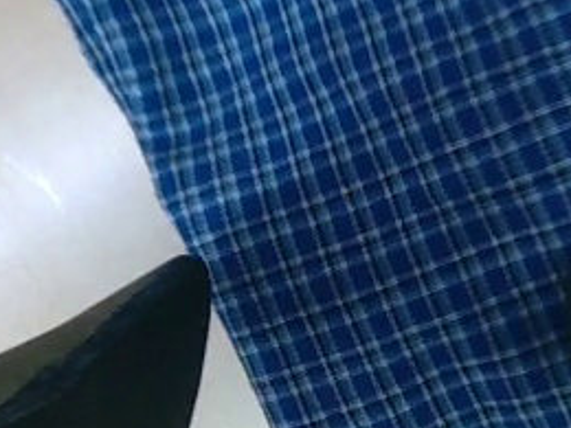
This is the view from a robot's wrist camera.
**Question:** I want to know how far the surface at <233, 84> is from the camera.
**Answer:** 16.0 centimeters

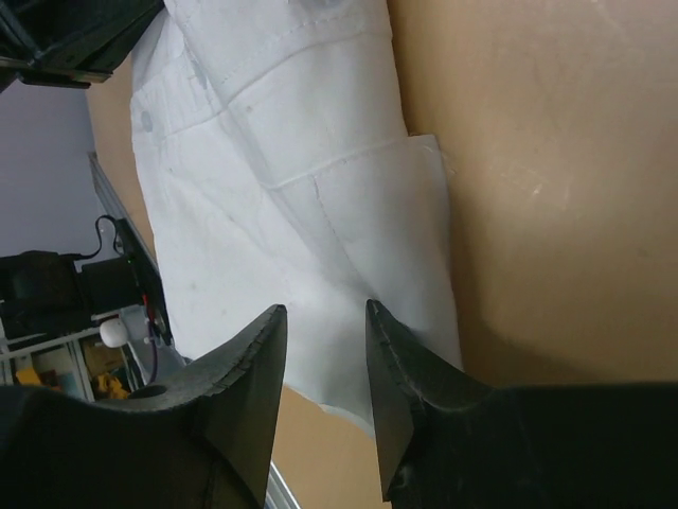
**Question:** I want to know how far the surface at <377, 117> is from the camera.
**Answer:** 11.8 centimeters

